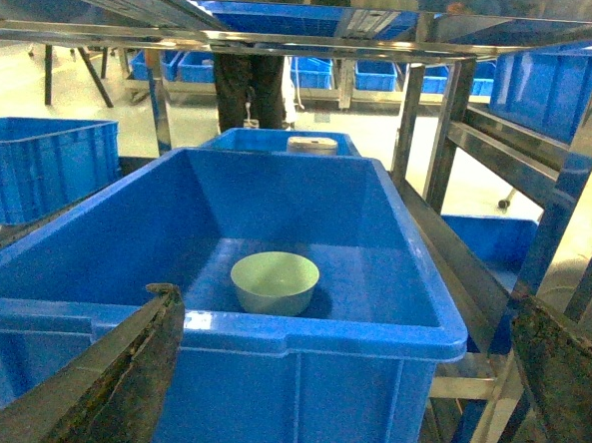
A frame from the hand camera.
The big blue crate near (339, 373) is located 8 in from the end effector's fingertips.
